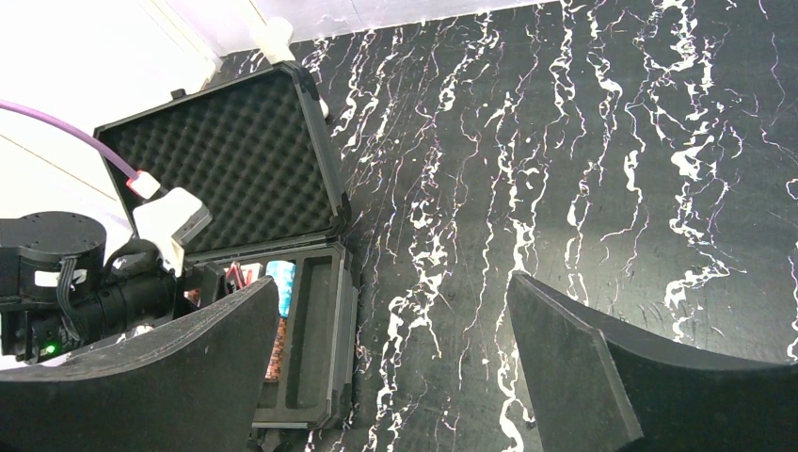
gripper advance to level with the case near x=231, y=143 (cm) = 34.2
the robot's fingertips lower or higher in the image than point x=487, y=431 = higher
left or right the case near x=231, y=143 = left
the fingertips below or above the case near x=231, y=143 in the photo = below
